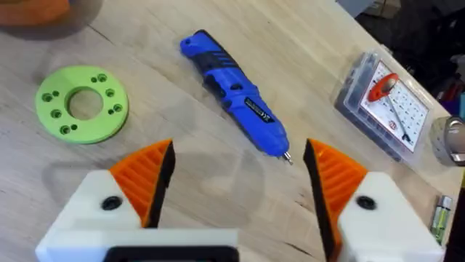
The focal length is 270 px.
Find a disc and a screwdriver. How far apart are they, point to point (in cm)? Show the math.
Disc: at (82, 103), depth ≈ 30.7 cm
Screwdriver: at (236, 90), depth ≈ 35.0 cm
Gap in the image plane ≈ 17.9 cm
Depth gap = 35.0 − 30.7 = 4.3 cm
Total distance = √(gap in the image plane² + depth gap²) = √(17.9² + 4.3²) = 18.4 cm
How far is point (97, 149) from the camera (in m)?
0.312
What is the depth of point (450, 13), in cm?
198.4
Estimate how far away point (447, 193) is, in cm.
55.5
